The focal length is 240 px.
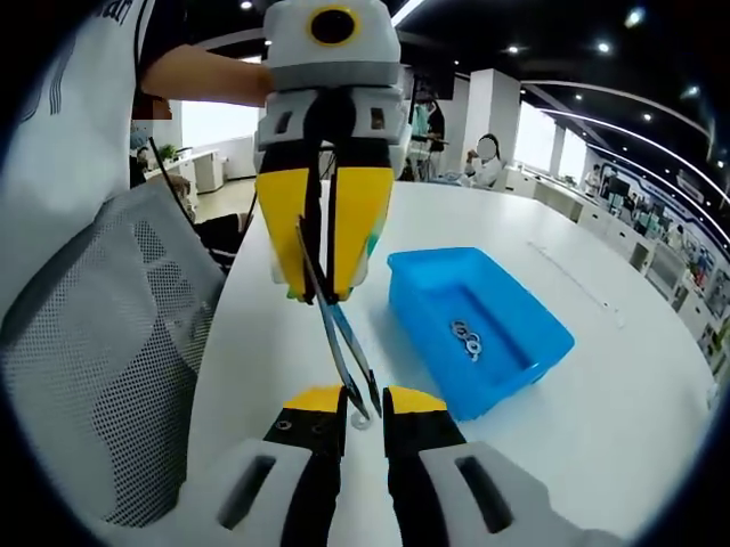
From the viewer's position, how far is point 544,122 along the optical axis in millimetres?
3299

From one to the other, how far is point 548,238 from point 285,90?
64.4 cm

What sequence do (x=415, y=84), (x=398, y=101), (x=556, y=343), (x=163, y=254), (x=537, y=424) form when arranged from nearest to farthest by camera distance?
(x=398, y=101)
(x=537, y=424)
(x=556, y=343)
(x=163, y=254)
(x=415, y=84)

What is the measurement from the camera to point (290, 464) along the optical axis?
0.154ft

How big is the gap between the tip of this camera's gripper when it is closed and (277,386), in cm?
8.6

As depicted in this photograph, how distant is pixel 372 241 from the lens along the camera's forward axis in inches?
3.20

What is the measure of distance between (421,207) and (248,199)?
2.94 metres

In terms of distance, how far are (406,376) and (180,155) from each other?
442.7cm

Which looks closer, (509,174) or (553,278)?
(553,278)

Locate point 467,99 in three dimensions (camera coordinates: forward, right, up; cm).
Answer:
(322.3, 183.2, 328.1)

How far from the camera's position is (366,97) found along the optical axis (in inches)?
4.28

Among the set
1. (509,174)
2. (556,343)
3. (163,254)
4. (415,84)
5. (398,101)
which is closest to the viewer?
(398,101)

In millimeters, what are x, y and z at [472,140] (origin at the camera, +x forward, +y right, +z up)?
(3389, 1833, 2395)

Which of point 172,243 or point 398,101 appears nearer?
point 398,101

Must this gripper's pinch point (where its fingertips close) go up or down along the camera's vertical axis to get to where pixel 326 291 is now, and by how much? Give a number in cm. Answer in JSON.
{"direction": "up", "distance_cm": 5.8}

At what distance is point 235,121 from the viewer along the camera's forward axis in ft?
10.19

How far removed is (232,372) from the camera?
168 mm

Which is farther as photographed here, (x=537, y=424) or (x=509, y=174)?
(x=509, y=174)

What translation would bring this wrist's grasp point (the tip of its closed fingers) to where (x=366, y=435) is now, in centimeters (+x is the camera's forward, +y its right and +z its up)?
(1.5, -0.4, -4.6)

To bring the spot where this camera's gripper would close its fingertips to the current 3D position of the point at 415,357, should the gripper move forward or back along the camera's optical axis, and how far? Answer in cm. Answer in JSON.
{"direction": "forward", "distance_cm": 7.5}

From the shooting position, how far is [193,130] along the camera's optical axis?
2915 millimetres

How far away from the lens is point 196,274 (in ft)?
0.78

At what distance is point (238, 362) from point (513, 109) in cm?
479.9

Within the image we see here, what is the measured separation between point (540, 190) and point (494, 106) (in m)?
1.80

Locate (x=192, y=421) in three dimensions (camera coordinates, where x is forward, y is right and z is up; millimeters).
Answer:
(123, -133, -108)

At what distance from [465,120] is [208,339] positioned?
4814 mm

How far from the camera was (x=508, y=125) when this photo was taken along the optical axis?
9.848 ft
